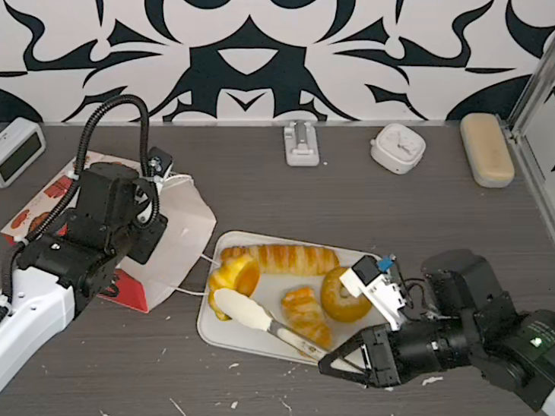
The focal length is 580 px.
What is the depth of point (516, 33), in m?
1.114
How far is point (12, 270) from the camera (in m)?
0.559
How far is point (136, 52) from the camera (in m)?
1.131
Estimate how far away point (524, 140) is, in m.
1.274
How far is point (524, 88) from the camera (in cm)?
120.5
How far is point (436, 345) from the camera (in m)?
0.616
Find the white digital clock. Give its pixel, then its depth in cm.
(7, 158), 108.9 cm
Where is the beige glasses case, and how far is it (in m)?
(490, 159), 1.125 m
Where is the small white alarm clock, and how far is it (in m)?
(397, 147), 1.150 m
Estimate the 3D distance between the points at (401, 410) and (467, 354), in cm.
33.0
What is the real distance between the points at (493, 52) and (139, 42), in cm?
70.4
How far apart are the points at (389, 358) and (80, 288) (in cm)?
33.5
